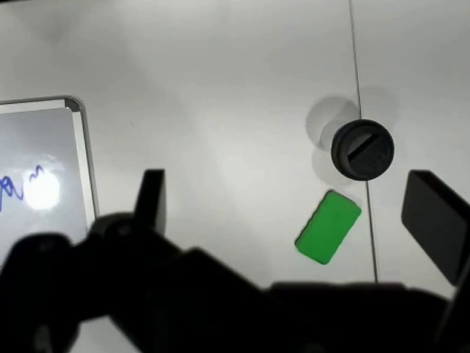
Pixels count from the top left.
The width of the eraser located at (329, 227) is 6.0 cm.
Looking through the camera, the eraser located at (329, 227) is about 65.3 cm away.
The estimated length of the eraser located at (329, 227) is 10.5 cm.
